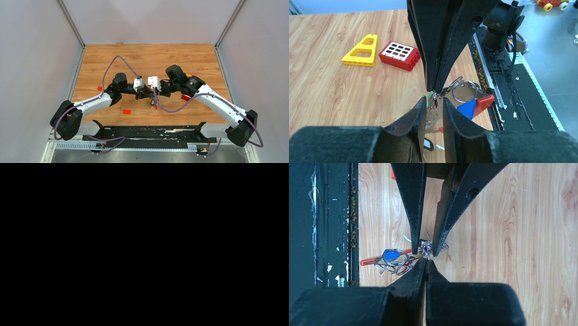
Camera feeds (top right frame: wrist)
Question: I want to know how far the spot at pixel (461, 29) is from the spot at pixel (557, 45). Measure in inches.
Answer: 20.9

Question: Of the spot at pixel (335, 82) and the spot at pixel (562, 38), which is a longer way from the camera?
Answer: spot at pixel (562, 38)

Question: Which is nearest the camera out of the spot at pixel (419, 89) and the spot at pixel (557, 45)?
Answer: spot at pixel (419, 89)

